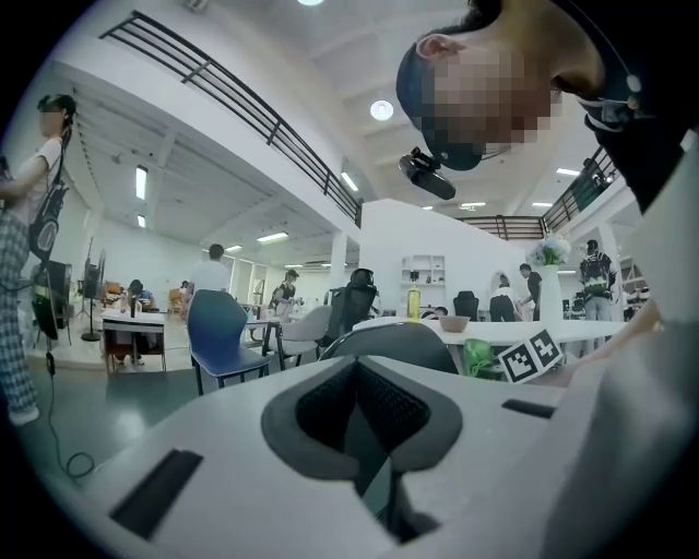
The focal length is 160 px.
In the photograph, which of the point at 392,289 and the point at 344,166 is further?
the point at 344,166

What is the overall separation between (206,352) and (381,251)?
3588mm

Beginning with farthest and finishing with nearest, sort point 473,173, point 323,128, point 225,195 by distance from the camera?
1. point 473,173
2. point 323,128
3. point 225,195

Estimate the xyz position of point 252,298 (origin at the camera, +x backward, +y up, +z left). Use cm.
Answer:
(-646.6, -100.2, 429.9)

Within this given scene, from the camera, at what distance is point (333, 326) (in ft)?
4.903

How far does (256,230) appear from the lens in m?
4.043

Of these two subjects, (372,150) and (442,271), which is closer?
(442,271)

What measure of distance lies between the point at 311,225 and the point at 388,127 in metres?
3.919

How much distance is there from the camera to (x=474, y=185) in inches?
207.24

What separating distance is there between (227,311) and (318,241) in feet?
12.923

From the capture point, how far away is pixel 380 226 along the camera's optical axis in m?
3.983

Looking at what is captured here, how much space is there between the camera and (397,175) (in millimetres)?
5871

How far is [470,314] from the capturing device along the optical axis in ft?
8.764

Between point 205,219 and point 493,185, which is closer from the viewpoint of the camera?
point 205,219

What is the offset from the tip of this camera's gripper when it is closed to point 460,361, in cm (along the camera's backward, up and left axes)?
(-44.9, -30.3, -43.8)

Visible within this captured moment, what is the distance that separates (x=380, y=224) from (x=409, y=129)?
332.6cm

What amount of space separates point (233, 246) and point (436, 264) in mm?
6304

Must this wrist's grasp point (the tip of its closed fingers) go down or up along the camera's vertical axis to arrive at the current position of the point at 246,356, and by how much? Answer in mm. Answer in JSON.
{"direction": "down", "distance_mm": 434}

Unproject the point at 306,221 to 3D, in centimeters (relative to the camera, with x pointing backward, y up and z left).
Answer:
(-353.9, 123.5, 103.1)

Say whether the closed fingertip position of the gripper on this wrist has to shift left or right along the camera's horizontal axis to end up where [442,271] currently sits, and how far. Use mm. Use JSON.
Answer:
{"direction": "right", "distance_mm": 1857}

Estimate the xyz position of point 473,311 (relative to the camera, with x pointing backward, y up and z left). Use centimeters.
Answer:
(-266.1, -68.6, -229.5)

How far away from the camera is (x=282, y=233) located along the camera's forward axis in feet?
11.654

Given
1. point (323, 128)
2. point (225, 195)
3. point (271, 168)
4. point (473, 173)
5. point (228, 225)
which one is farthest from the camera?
point (473, 173)

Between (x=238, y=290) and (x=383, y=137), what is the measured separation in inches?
311.31

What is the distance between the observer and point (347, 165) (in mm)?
4578

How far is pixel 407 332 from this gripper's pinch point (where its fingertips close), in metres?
0.220

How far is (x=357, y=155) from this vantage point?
4.262m
